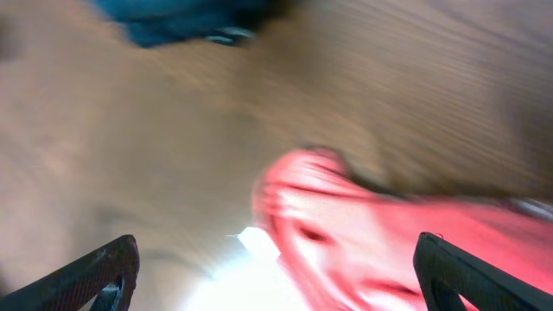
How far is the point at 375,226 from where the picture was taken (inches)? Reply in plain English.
It's about 9.9 inches away.
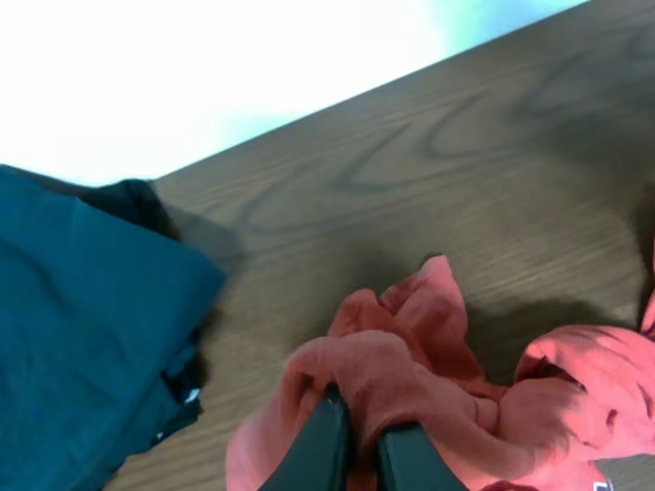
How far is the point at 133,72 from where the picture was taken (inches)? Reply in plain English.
It's about 15.7 inches away.
